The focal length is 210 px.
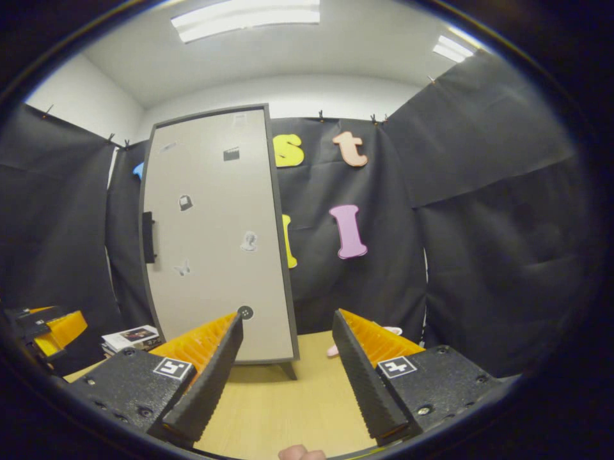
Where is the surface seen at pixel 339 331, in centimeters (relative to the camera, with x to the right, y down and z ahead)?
(2.5, 8.0, 12.6)

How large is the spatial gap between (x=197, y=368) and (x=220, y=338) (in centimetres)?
3.3

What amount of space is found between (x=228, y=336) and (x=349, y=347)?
0.073m

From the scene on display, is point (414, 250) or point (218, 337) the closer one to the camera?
point (218, 337)

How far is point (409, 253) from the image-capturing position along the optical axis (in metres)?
1.022

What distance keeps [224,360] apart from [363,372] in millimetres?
75

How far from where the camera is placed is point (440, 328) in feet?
2.735

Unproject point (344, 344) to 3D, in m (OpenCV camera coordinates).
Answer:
(0.026, 0.083, 0.112)

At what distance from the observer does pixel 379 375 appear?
65mm

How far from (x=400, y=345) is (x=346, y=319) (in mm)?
49

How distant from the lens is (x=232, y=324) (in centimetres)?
11.8

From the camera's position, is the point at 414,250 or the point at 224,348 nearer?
the point at 224,348

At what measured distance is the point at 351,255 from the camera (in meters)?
1.019

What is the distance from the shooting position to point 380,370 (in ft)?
0.218

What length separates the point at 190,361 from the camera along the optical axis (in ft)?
0.225

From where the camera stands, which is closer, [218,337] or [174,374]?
[174,374]

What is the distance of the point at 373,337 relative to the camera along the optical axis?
0.103m

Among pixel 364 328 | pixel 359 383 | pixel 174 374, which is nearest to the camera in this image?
pixel 174 374

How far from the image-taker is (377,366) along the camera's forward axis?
0.228 feet

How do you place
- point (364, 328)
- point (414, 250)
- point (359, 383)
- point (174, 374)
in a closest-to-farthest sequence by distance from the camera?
point (174, 374) → point (359, 383) → point (364, 328) → point (414, 250)

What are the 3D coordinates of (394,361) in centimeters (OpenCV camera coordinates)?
(4.3, 6.7, 7.0)

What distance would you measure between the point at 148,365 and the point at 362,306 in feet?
3.574

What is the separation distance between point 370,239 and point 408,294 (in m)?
0.423
